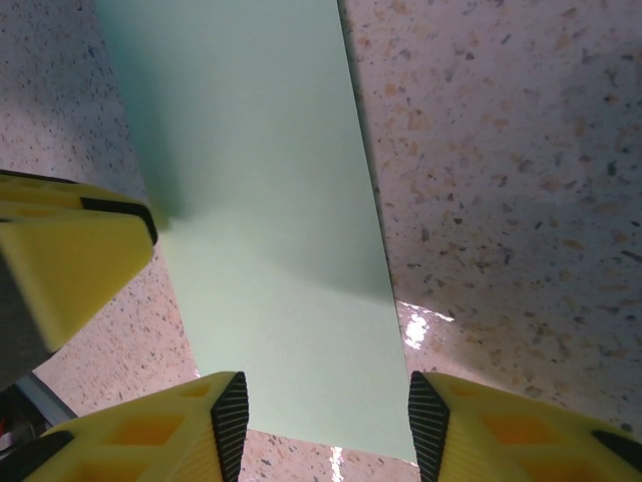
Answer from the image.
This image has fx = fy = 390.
How much up-down offset separates the pale mint-green paper sheet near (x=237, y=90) from the TCP's approach line in the tool frame? Roughly is fine. Spell it out.

up by six centimetres

Measured only along the gripper's pointing direction, how far away from the fingertips is the pale mint-green paper sheet? Roughly is fine. Spell it out.

six centimetres

How far must I translate sideways so my jaws align with the pale mint-green paper sheet? Roughly is fine. Spell it out.

left by three centimetres

